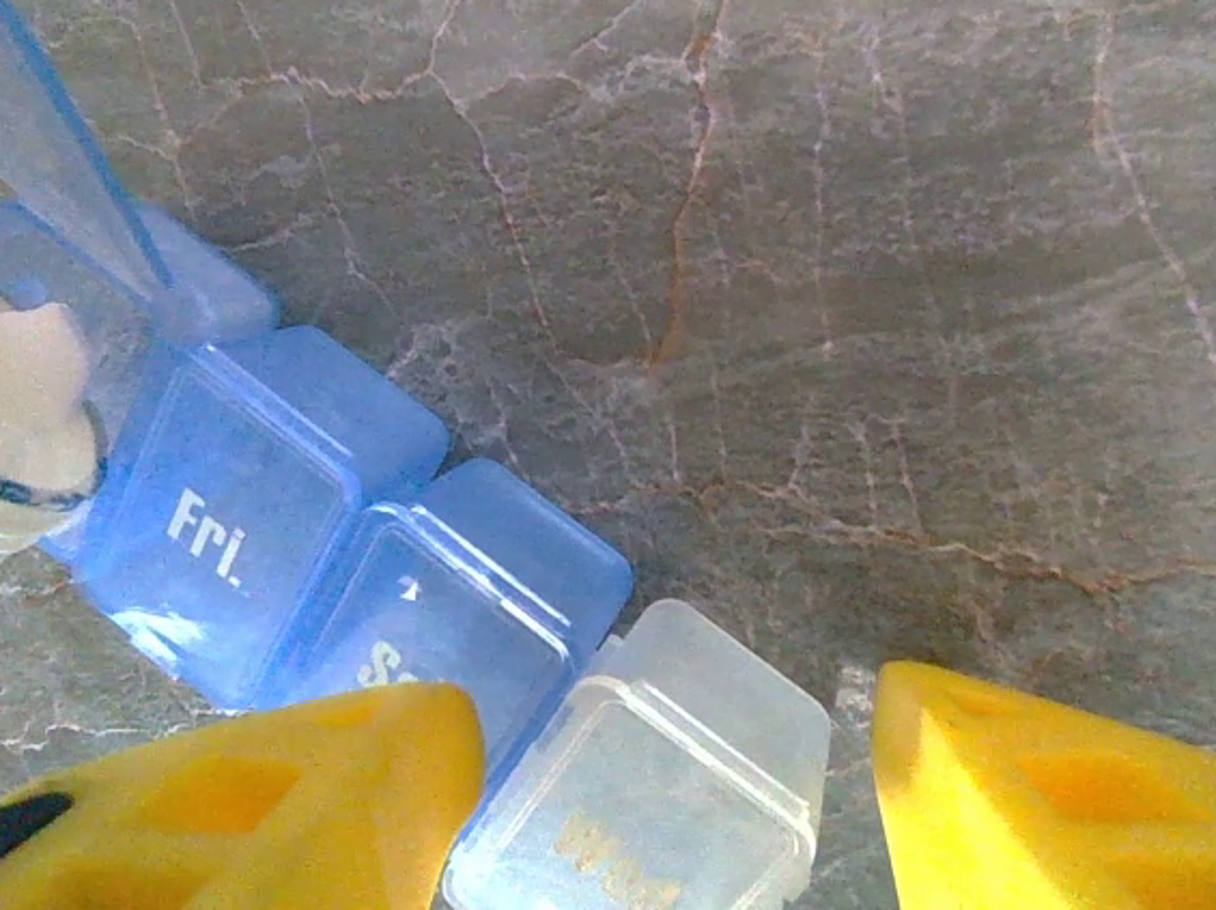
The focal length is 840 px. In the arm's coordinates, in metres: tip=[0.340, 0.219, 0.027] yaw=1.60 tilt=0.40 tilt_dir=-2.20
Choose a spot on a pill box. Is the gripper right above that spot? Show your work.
Pill box: at (242, 504)
Spot straight below the gripper: (662, 702)
Error right in the picture ≈ -0.043 m
Error up in the picture ≈ 0.023 m
Picture right, in the arm's axes = (cos(yaw), sin(yaw)) = (cos(1.60), sin(1.60)) = (-0.029, 1.000)
Picture up, in the arm's axes = (-sin(yaw), cos(yaw)) = (-1.000, -0.029)
Move = error right × picture right + error up × picture up = -0.043 × (-0.029, 1.000) + 0.023 × (-1.000, -0.029) = (-0.022, -0.044) m
New position = tip + move = (0.340, 0.219) + (-0.022, -0.044) = (0.318, 0.175) m
Distance to move = √((-0.022)² + (-0.044)²) = 0.049 m
Lined up (within 0.02 m)? 0.049 ≥ 0.02, so no
